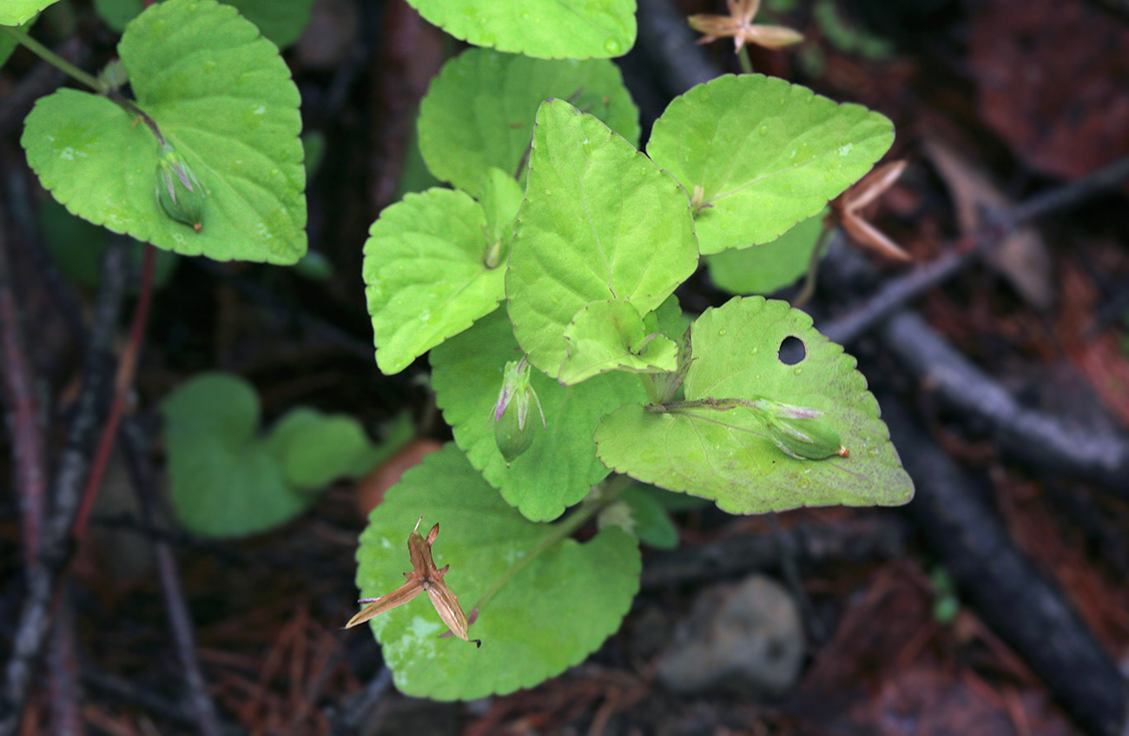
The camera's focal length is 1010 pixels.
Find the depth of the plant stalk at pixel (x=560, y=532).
approx. 11.3 cm

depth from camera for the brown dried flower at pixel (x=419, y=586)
approx. 9.5 cm

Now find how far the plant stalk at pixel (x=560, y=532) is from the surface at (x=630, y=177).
approx. 4.2 cm

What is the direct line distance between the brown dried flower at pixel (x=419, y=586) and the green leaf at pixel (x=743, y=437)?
approx. 3.3 cm

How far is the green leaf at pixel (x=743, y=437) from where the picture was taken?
approx. 9.3 cm

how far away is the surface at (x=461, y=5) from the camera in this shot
approx. 9.9 cm

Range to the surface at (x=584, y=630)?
approx. 11.1 cm

